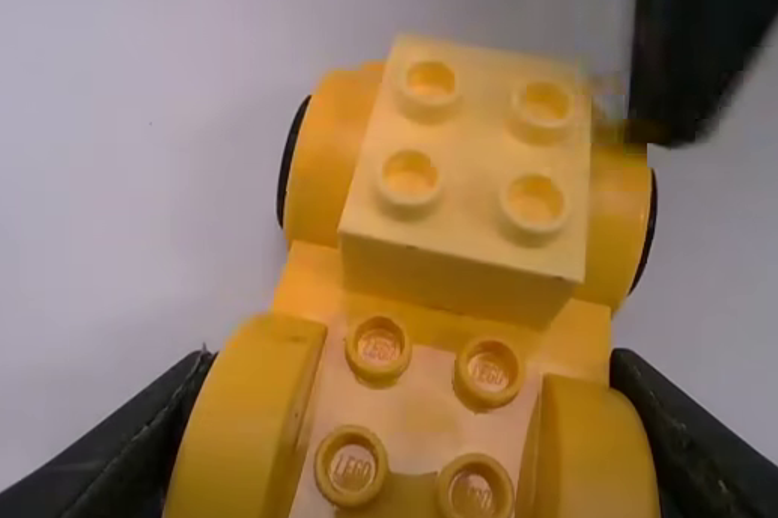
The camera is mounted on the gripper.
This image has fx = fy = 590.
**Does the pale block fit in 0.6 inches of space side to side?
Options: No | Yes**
No

